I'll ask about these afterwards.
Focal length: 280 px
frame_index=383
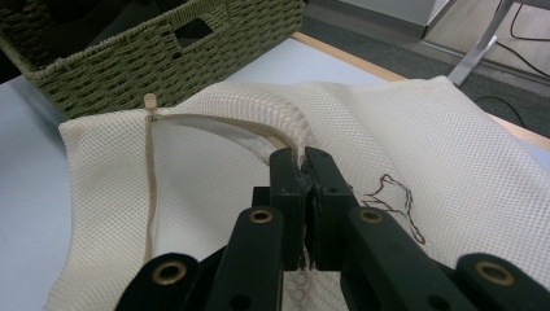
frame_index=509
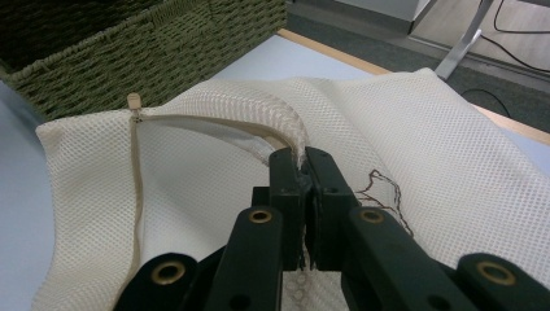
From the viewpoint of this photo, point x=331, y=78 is 40 cm away.
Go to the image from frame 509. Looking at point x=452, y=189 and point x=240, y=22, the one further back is point x=240, y=22.
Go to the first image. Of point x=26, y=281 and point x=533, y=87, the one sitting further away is point x=533, y=87.
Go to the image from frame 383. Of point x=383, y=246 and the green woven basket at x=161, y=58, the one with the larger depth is the green woven basket at x=161, y=58.
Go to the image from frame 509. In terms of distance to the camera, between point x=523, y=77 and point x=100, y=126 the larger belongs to point x=523, y=77.
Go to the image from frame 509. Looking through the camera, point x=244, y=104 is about 16 cm away.
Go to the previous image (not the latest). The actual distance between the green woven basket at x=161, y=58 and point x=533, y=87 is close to 166 cm.
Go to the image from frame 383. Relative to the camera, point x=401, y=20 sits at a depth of 158 cm.
